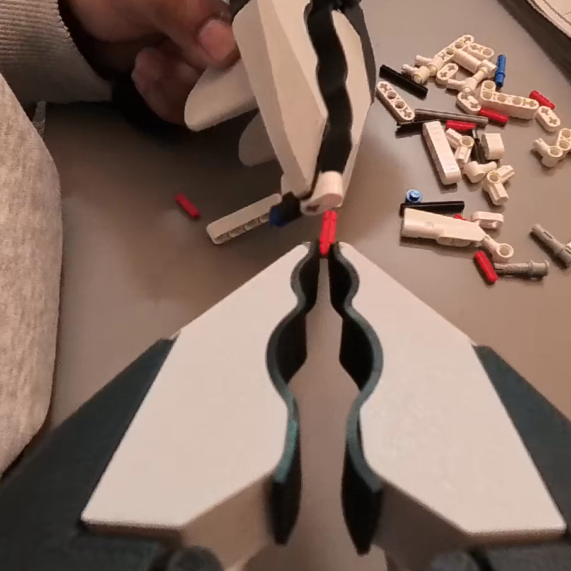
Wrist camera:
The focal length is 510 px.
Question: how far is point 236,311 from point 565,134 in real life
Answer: approx. 234 mm

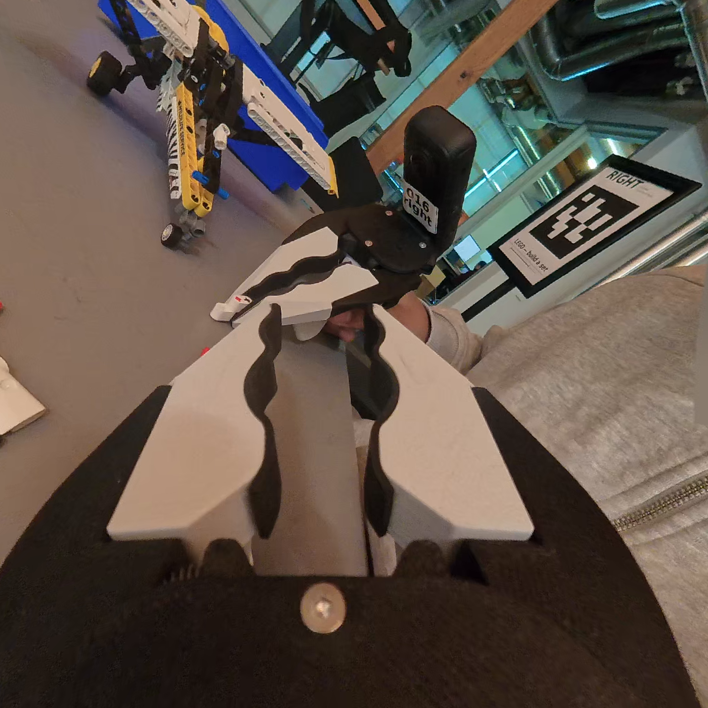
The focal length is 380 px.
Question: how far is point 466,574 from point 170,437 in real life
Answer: approx. 61 mm

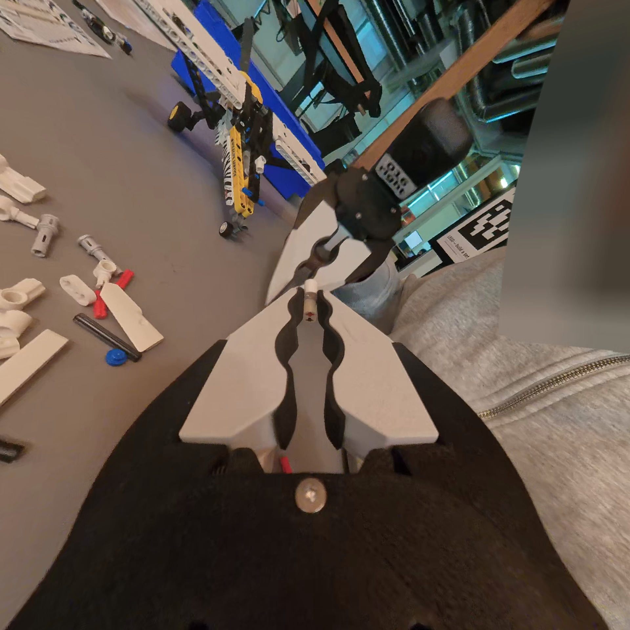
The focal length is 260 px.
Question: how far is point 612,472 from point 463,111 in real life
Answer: approx. 4999 mm

